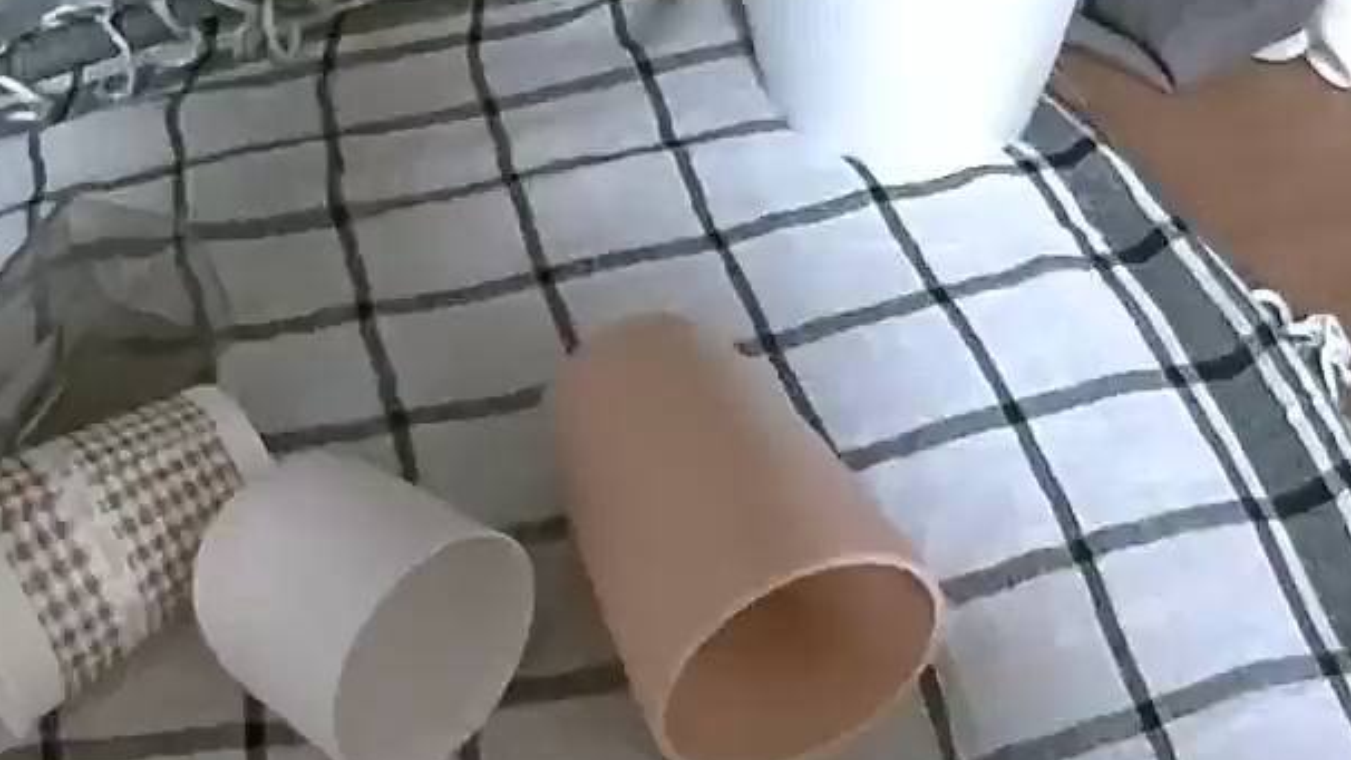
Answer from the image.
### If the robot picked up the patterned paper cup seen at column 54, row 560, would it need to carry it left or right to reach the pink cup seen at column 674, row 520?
right

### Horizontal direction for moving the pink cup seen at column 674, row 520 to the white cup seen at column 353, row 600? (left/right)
left

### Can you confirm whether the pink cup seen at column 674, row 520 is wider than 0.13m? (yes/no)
no

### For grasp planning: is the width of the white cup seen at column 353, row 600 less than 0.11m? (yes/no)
yes

